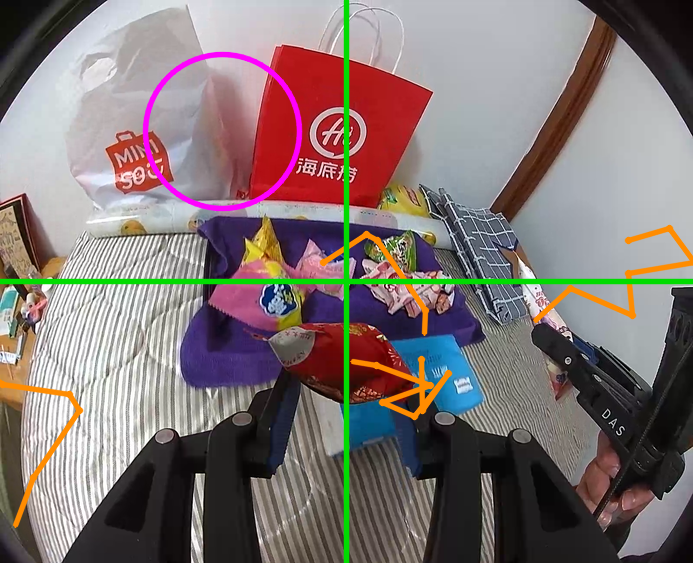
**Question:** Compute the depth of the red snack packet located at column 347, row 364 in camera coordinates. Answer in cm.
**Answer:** The depth is 8.6 cm.

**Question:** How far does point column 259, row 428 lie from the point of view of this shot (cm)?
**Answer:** Roughly 7.2 cm from the viewpoint.

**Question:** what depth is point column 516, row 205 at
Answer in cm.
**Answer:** About 62.4 cm.

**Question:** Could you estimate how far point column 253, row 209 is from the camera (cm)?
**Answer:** Approximately 33.4 cm.

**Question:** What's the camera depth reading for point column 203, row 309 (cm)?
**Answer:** Somewhere near 22.2 cm.

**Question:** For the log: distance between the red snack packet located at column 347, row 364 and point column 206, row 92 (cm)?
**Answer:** Roughly 35.9 cm in a straight line.

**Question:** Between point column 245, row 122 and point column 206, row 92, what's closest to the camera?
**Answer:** That would be point column 206, row 92.

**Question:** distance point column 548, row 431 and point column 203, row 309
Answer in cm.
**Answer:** ~51.1 cm

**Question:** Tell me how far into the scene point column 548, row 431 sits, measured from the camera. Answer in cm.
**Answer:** Around 29.6 cm.

